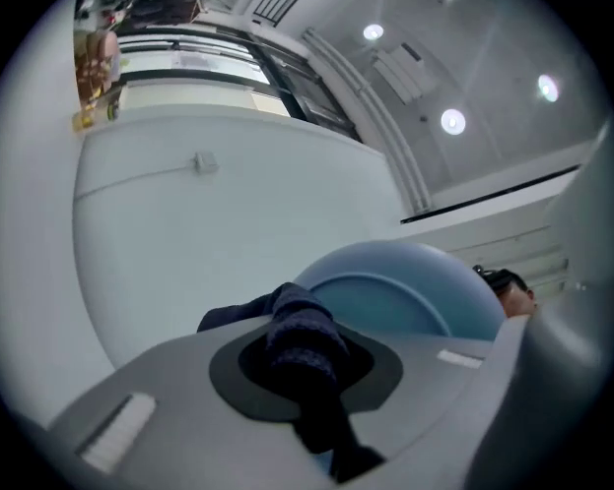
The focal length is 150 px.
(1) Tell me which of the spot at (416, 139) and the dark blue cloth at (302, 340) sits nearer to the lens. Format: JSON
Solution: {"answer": "dark blue cloth at (302, 340)"}
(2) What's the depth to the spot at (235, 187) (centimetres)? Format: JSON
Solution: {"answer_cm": 56.6}
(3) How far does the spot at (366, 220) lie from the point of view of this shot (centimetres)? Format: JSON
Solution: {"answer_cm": 128.5}
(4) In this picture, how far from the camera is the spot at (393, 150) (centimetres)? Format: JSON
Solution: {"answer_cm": 253.1}
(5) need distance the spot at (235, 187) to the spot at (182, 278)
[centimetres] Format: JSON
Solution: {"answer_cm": 41.0}
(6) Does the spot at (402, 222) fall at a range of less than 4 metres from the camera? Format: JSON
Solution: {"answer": true}
